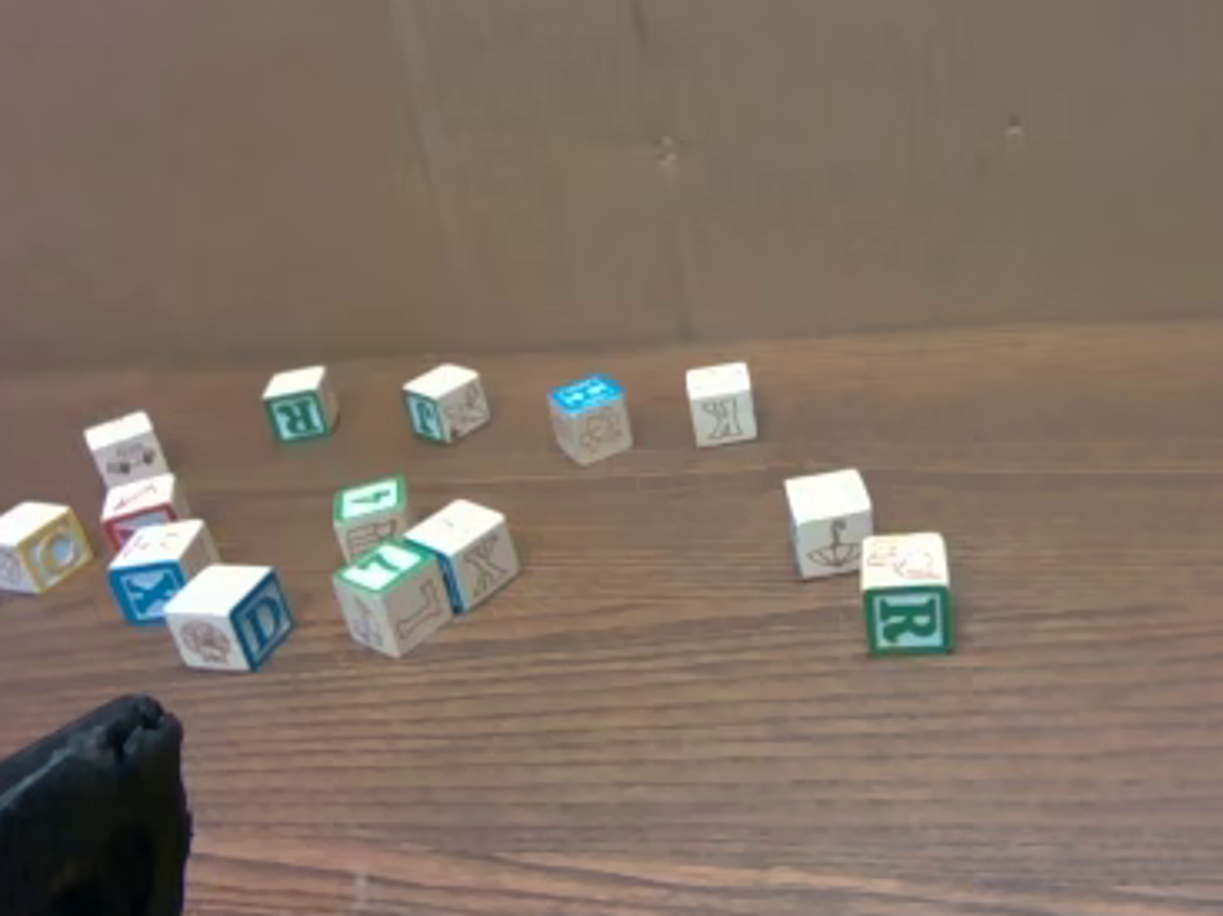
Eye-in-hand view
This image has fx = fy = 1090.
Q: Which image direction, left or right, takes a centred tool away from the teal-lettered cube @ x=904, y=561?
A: Left.
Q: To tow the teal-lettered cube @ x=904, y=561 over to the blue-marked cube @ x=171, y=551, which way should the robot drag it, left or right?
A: Left.
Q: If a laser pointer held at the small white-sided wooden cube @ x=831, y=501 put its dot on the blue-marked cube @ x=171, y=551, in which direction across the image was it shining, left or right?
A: Left.
